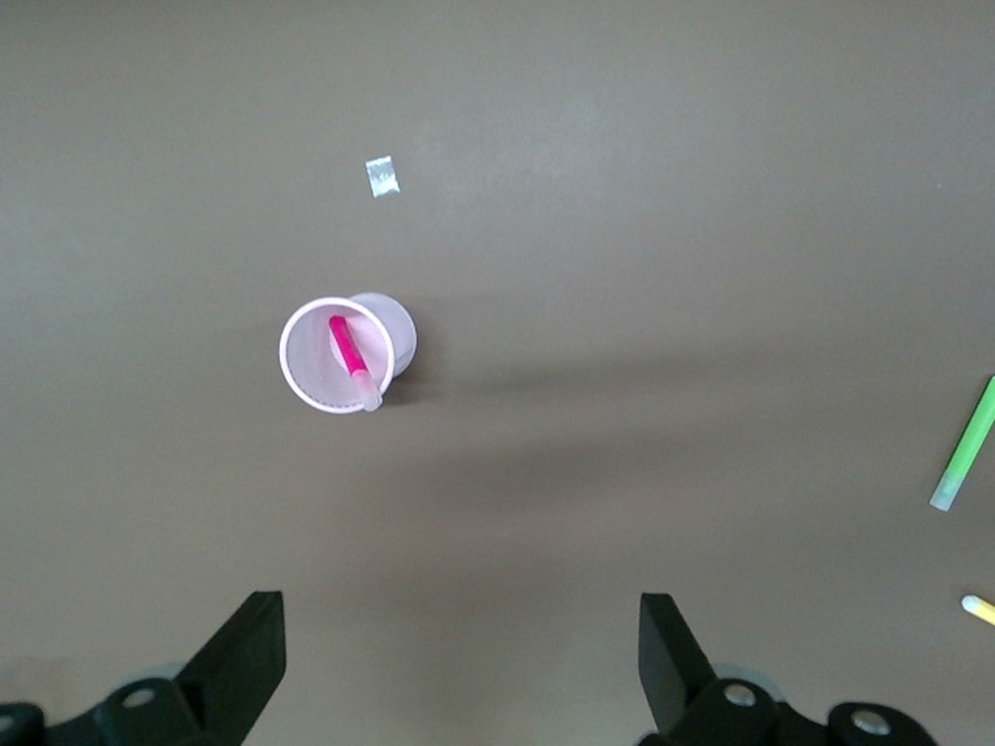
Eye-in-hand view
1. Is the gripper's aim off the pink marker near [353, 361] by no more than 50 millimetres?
no
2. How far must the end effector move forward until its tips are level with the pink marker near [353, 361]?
336 millimetres
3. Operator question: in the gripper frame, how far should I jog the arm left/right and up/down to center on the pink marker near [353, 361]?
left by 112 millimetres, up by 48 millimetres
